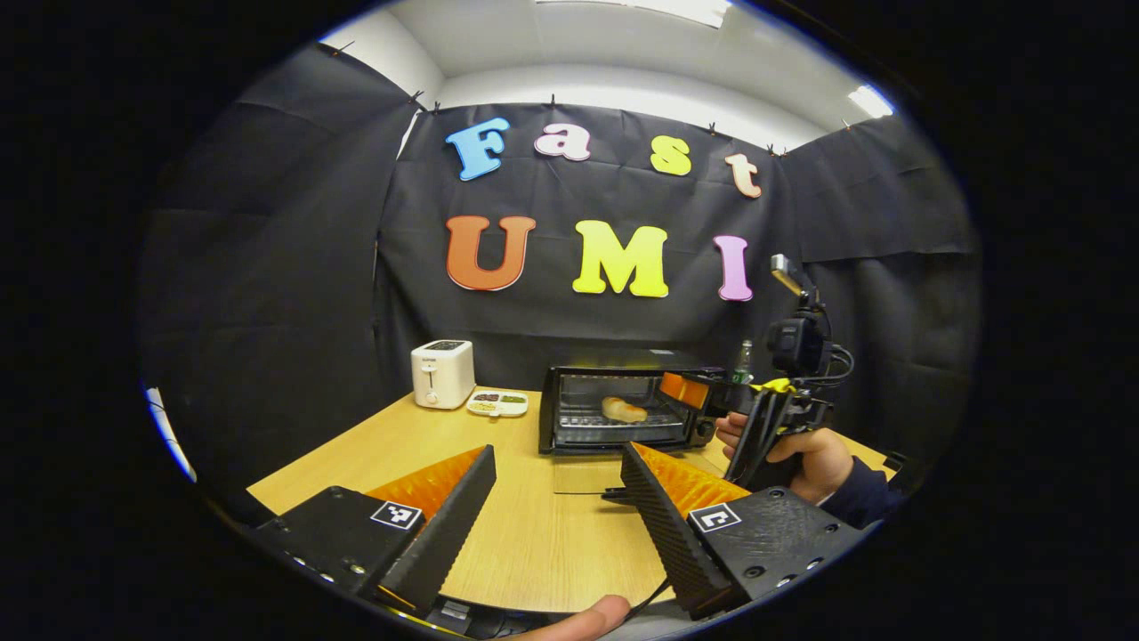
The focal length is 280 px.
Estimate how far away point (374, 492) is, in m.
0.076
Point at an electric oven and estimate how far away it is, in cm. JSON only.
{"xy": [623, 409], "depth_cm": 48.4}
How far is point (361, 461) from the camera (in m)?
0.325
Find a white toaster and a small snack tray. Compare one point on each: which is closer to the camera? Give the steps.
White toaster: at (443, 373), depth: about 58.7 cm
Small snack tray: at (497, 403), depth: about 65.0 cm
Depths: 58.7 < 65.0
Closer to the camera: white toaster
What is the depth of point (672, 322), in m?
0.910
